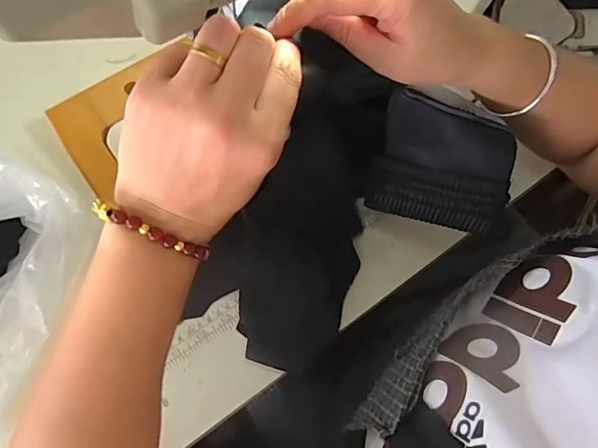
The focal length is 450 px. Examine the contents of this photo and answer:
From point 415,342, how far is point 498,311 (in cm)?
6.1

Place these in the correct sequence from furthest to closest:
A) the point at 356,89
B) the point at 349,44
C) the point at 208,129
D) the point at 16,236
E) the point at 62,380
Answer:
the point at 16,236
the point at 356,89
the point at 349,44
the point at 62,380
the point at 208,129

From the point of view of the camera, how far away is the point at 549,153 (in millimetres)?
414

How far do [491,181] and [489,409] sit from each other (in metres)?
0.178

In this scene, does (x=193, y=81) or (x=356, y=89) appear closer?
(x=193, y=81)

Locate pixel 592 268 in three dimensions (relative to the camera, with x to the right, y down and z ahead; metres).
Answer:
(0.181, 0.028, 0.269)

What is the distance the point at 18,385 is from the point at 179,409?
12.2 cm

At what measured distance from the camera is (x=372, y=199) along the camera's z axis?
38.3cm

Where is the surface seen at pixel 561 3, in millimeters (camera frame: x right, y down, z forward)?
(308, -259, 511)

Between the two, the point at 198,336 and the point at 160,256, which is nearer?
the point at 160,256

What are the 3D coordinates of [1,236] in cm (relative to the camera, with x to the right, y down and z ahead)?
(-25.1, 1.0, 39.3)

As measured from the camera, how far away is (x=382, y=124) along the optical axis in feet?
1.150

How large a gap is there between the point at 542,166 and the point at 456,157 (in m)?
0.158

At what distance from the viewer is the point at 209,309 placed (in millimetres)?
415

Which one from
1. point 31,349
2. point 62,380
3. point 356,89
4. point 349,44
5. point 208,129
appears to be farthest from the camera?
point 31,349

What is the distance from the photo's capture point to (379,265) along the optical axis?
0.422 m

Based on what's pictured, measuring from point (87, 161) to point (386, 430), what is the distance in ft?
1.177

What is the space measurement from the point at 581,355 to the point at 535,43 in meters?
0.235

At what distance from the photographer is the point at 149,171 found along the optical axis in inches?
9.35

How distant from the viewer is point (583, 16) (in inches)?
20.41

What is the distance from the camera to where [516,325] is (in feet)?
0.930

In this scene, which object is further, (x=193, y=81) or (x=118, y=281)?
(x=118, y=281)

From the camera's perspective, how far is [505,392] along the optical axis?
0.244 meters
